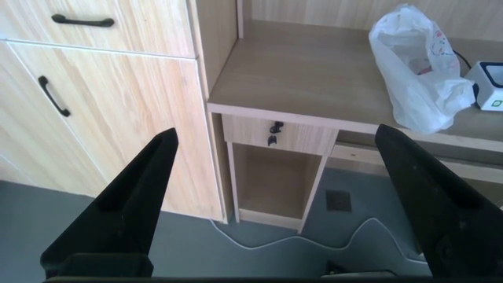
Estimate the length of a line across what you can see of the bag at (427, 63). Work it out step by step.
Real size ≈ 17.3 cm
Opposite edges: (386, 87), (452, 50)
Apparent size = √((452 - 386)² + (87 - 50)²) = 76 px
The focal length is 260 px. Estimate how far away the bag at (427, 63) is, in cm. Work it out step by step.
Depth = focal length · real size / apparent size = 260 · 17.3 / 76 = 59.2 cm
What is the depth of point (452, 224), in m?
0.08
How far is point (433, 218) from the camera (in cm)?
8.7
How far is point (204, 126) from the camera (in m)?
0.62
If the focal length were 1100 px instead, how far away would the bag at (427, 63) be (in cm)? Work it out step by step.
Depth = focal length · real size / apparent size = 1100 · 17.3 / 76 = 250.4 cm
